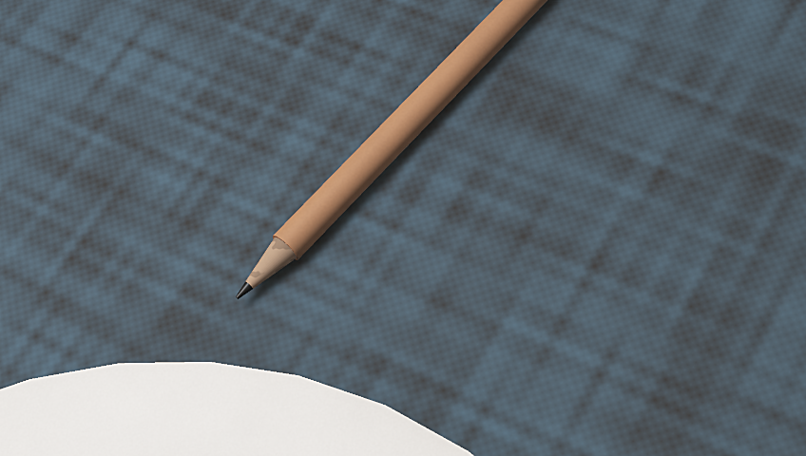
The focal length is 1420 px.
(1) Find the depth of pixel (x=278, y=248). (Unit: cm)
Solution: Around 34.8 cm.
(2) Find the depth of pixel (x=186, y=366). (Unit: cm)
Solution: Around 32.8 cm.
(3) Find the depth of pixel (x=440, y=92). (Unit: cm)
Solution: Around 36.4 cm.
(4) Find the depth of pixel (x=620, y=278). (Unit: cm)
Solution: Around 33.6 cm.
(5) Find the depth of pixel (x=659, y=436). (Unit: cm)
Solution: Around 31.5 cm.
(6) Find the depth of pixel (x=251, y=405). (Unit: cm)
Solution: Around 32.1 cm.
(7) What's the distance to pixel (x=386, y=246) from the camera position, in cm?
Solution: 35.2 cm, roughly.
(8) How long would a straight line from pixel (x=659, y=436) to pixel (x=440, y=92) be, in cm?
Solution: My estimate is 10.6 cm.
